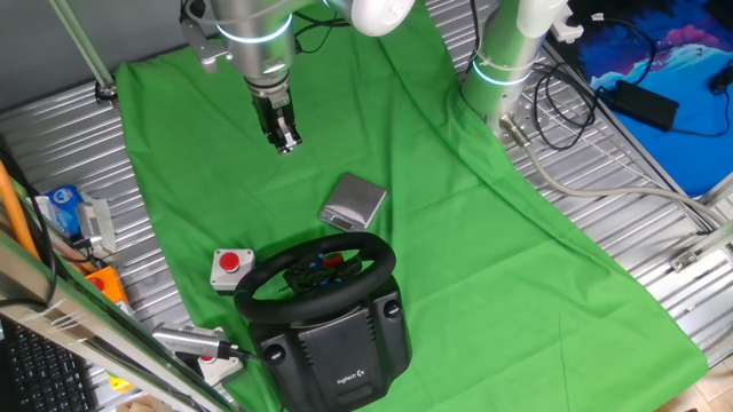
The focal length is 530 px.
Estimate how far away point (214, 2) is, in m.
0.643
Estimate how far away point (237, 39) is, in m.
0.690
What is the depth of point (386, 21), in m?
0.639
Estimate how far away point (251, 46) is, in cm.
68.9
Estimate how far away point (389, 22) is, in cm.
64.5
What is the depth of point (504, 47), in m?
0.995
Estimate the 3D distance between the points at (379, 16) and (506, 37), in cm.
43.5
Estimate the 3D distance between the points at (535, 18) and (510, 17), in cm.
4.5
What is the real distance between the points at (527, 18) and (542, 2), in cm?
3.8
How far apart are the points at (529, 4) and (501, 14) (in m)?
0.082
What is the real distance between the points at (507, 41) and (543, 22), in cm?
7.1
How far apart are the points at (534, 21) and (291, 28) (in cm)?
45.0
